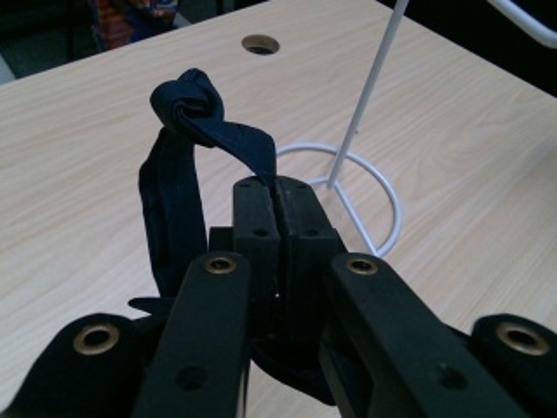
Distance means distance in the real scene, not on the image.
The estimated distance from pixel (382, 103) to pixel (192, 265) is 41.9 centimeters.
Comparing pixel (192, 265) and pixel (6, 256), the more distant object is pixel (6, 256).
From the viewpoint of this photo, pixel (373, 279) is 7.4 centimeters away.
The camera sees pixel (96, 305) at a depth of 25.2 centimeters.
